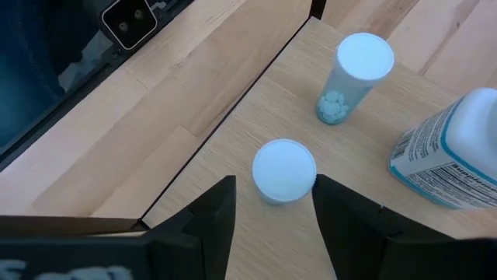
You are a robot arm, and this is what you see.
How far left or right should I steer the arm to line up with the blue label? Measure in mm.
78 to the right

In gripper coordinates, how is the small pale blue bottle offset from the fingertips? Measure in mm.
3 to the right, then 10 up, then 6 back

